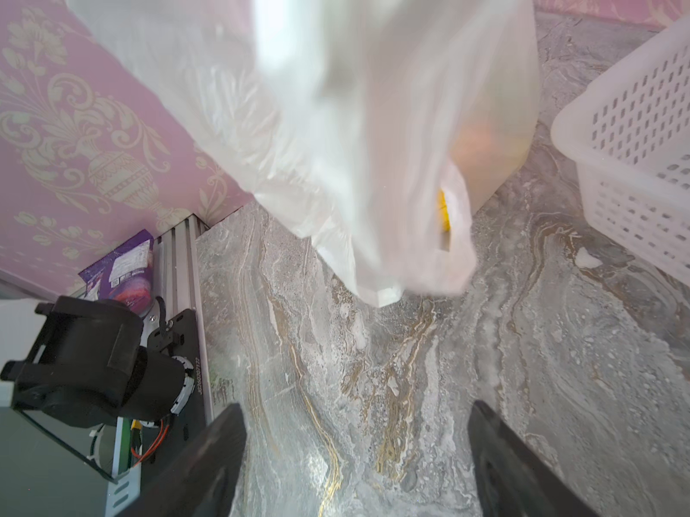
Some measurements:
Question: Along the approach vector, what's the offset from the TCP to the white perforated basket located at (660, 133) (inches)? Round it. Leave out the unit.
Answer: 9

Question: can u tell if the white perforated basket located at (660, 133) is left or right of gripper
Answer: right

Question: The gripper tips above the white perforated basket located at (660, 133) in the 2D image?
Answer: no

